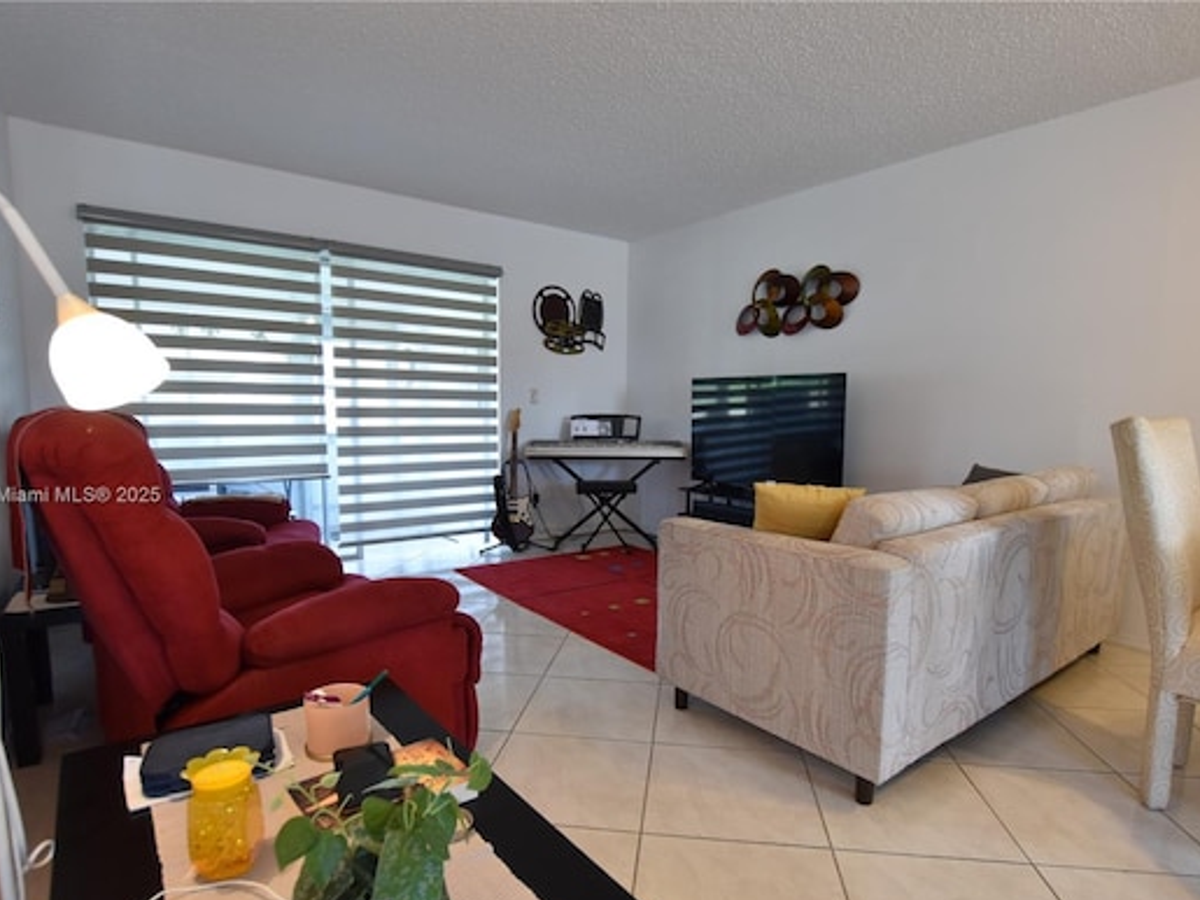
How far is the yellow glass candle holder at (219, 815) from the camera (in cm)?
84.5
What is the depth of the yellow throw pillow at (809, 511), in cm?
190.9
